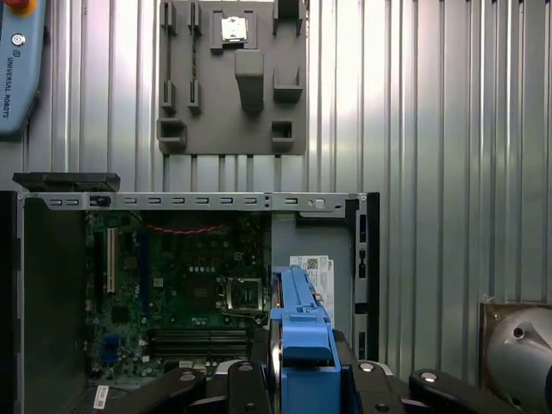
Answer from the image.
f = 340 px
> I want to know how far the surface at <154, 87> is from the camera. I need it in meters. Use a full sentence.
The range from the camera to the surface at <154, 87> is 0.486 m.
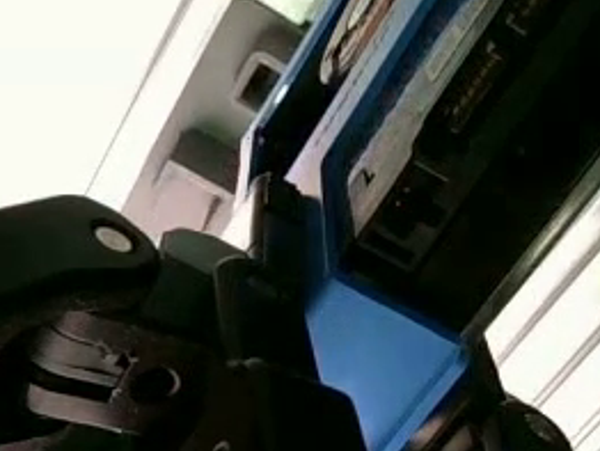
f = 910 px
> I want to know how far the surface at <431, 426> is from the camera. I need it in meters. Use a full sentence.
The range from the camera to the surface at <431, 426> is 0.136 m.
